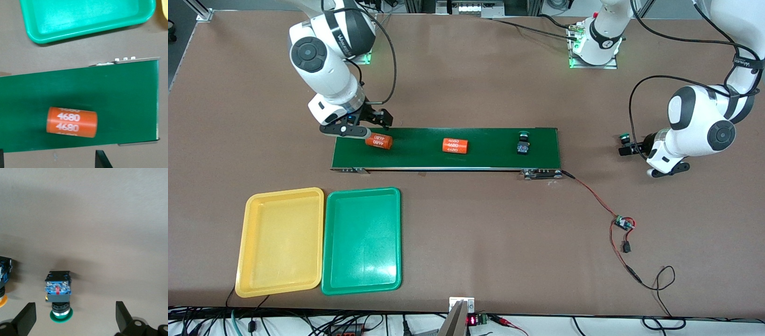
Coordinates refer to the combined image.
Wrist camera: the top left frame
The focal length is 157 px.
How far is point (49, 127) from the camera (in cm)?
25.2
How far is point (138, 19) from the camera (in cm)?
29.8
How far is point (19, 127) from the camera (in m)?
0.297
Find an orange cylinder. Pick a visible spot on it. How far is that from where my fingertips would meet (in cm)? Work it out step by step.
Where the fingertips would meet: at (50, 154), depth ≈ 16.4 cm
Orange cylinder: at (72, 122), depth ≈ 24.8 cm
Ahead = object depth - fingertip depth = 24.8 - 16.4 = 8.4 cm
Right of the fingertips ≈ 2.9 cm
Down from the fingertips ≈ -2.0 cm
Total distance = √(ahead² + right² + down²) = √(8.4² + 2.9² + (-2.0)²) = 9.1 cm
